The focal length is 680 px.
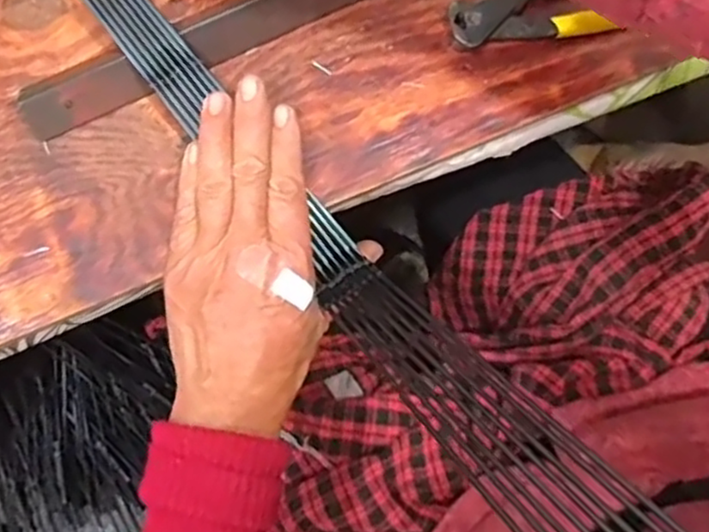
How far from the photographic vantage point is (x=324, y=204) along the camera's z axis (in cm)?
37.8

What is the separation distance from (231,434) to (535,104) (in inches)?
9.70

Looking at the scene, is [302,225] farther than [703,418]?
No

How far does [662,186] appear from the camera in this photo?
0.565 meters

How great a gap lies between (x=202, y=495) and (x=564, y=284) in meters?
0.302

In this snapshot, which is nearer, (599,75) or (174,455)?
(174,455)

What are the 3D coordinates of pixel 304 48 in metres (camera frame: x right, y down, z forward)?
(-0.030, -0.129, 0.386)

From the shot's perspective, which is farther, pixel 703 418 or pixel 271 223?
pixel 703 418

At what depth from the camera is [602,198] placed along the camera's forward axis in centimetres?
54.1

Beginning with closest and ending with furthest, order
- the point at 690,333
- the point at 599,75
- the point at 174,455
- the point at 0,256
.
1. the point at 174,455
2. the point at 0,256
3. the point at 599,75
4. the point at 690,333

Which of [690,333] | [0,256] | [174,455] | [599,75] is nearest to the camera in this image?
[174,455]

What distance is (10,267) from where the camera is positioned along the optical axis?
36.0 centimetres

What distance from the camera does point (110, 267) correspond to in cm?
36.2

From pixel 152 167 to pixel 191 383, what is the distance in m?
0.120

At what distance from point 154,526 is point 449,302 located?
1.160 ft

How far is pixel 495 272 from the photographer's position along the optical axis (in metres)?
0.569

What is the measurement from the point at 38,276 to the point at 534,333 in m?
0.331

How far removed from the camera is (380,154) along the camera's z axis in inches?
15.18

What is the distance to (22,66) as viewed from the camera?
368 mm

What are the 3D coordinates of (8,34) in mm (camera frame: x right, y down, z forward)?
(-206, -136, 371)

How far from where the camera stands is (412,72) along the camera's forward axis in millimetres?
391

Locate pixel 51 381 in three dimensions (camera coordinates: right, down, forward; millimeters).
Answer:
(-409, 152, 913)

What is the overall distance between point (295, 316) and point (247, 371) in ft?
0.117
